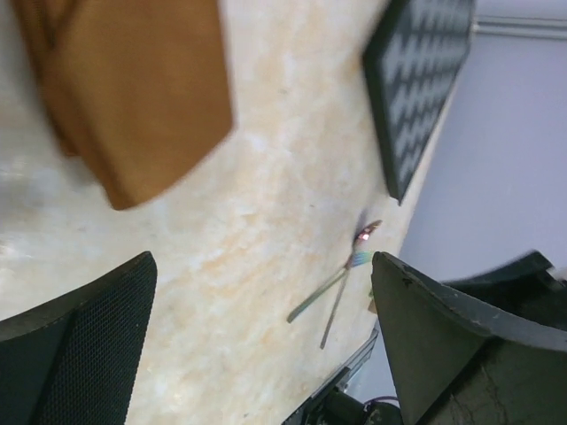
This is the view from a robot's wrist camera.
Measured left/right from the fingertips, the cloth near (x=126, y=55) sits fifty millimetres left.
Measured left/right from the fingertips, the black-and-grey checkered board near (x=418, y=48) sits one hundred seventy millimetres right.
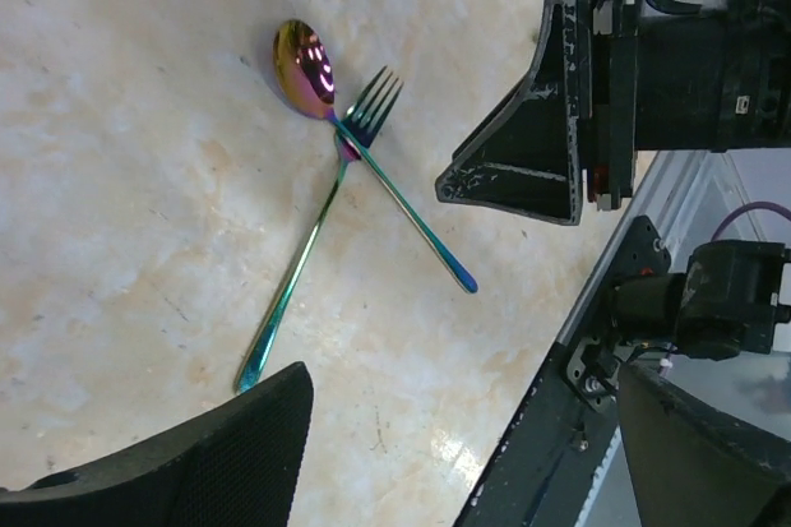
Measured left/right from the fingertips, the spoon near (x=303, y=66) sits ninety millimetres left.
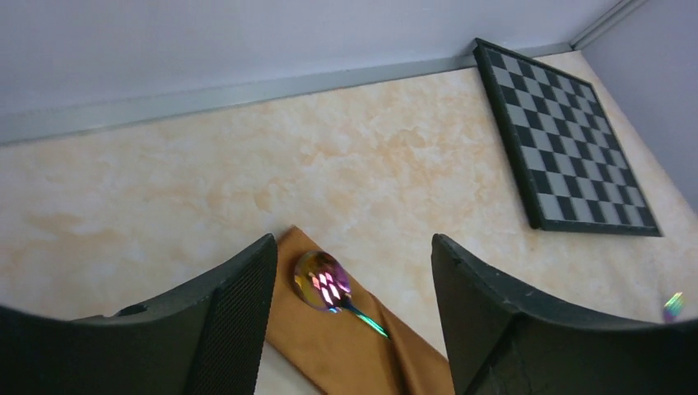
Measured left/right from the fingertips, the spoon sits twenty-four millimetres left.
